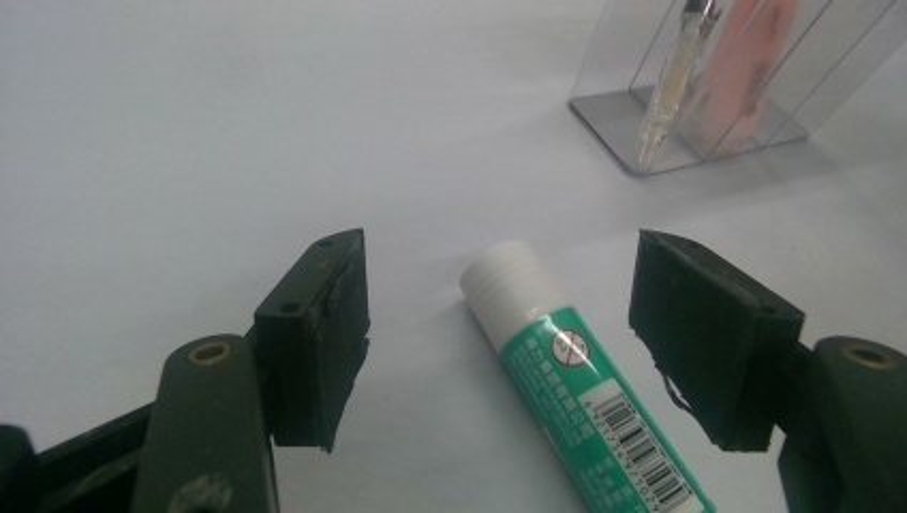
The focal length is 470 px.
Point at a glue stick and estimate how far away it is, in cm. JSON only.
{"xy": [632, 475], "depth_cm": 10.4}
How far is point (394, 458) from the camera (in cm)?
11.9
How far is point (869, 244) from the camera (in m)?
0.20
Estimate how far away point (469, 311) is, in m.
0.15
